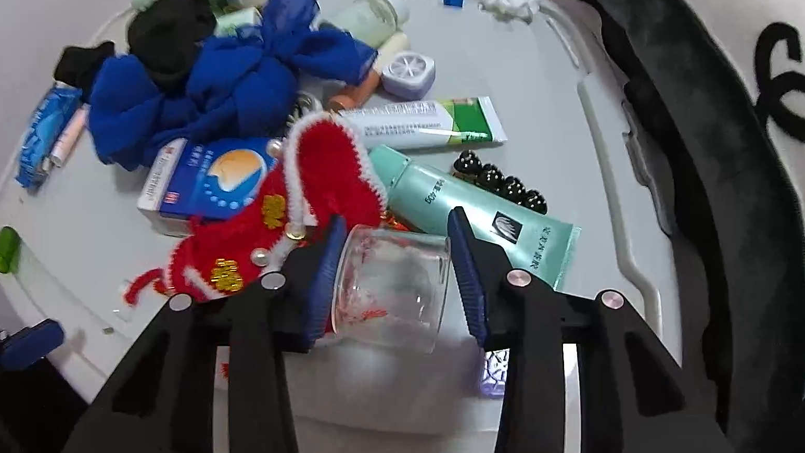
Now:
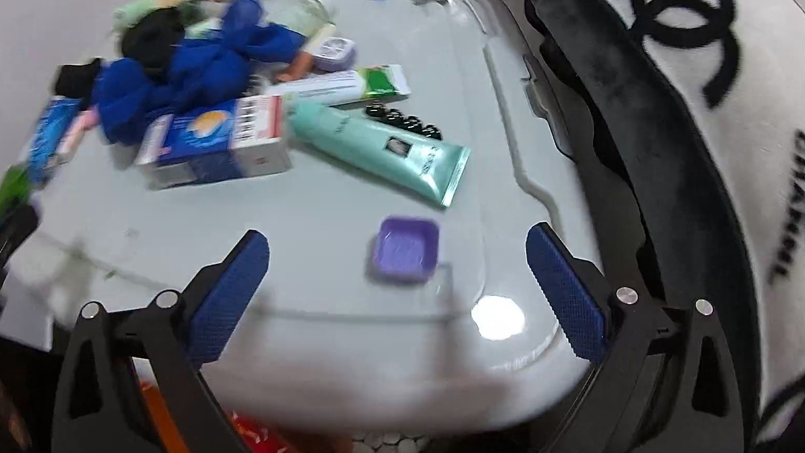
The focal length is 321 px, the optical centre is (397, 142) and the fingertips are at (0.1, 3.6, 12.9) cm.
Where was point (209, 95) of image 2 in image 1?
[241, 123]
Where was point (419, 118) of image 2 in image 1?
[521, 181]
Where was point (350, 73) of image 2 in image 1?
[431, 105]
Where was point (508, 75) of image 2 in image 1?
[609, 128]
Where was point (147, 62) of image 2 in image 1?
[159, 65]
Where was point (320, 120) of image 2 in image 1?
[404, 181]
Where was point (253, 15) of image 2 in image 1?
[305, 13]
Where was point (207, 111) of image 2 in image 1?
[237, 148]
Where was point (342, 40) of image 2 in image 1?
[420, 58]
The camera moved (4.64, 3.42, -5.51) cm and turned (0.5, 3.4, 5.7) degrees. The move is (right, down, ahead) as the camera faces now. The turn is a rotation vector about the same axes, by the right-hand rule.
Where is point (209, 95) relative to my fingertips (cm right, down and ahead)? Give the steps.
Same point in image 1: (241, 123)
Lens distortion: too large to triangulate
Depth by eye ≈ 20.5 cm
Right of the camera ≈ -13.8 cm
Down from the camera ≈ -3.5 cm
Offset = (right, down, depth) - fingertips = (-13.8, -3.5, 20.5) - (0.1, 3.6, 12.9) = (-13.9, -7.1, 7.6) cm
Is that point where the fingertips would close? no
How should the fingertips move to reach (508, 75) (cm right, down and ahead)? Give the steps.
Same point in image 1: (609, 128)
Lens distortion: too large to triangulate
Depth by eye ≈ 26.1 cm
Right of the camera ≈ 9.6 cm
Down from the camera ≈ -5.8 cm
Offset = (right, down, depth) - fingertips = (9.6, -5.8, 26.1) - (0.1, 3.6, 12.9) = (9.5, -9.4, 13.2) cm
Is that point where the fingertips would close? no
